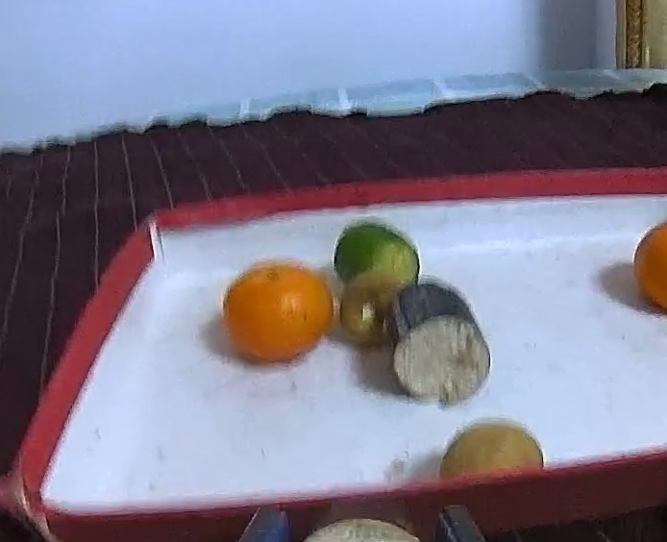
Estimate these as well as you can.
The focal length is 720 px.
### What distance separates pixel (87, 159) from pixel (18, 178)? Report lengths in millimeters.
~59 mm.

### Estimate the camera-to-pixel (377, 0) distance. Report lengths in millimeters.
~835 mm.

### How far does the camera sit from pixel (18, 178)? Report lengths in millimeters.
~535 mm.

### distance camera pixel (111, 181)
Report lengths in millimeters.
~493 mm.

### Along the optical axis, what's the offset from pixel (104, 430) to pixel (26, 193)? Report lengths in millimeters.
~256 mm.

